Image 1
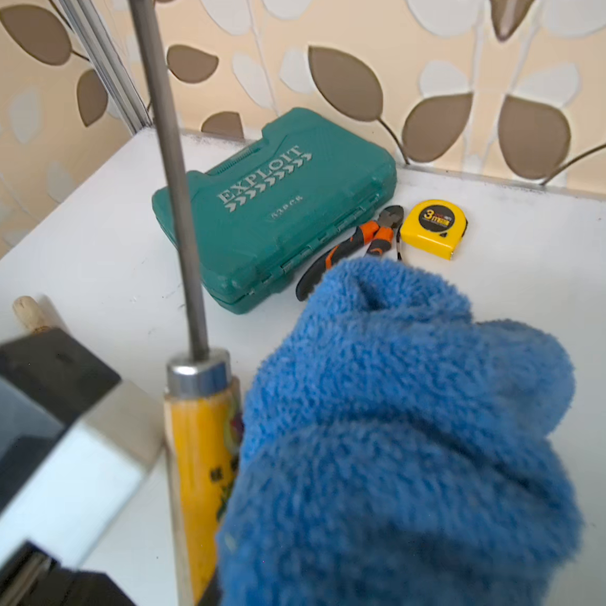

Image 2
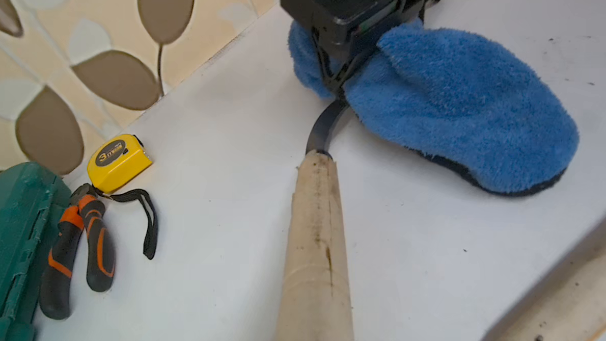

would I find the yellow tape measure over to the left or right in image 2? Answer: left
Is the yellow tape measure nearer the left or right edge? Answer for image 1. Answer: right
